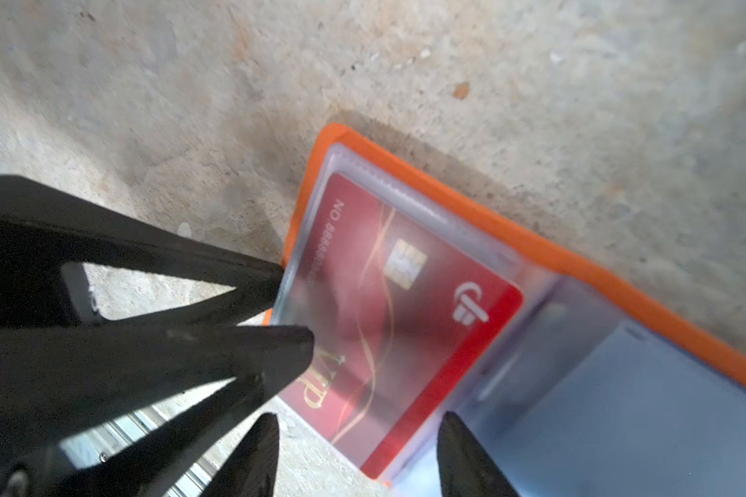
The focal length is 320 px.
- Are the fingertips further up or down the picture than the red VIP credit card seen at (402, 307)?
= down
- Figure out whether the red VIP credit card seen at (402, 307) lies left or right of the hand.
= right
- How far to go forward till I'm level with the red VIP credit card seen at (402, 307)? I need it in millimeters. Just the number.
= 12
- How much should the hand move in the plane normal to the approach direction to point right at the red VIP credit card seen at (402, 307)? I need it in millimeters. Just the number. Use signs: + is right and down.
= [15, -32]
